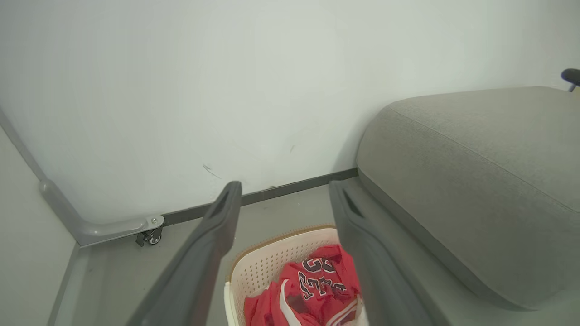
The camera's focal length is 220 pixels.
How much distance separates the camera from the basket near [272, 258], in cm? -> 47.2 cm.
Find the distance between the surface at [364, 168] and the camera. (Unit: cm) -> 72.8 cm.
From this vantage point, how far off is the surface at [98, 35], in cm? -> 36.9 cm.
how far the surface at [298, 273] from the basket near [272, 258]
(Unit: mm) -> 63 mm.
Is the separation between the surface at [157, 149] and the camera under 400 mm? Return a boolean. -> False
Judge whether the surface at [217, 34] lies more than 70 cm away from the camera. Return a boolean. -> False
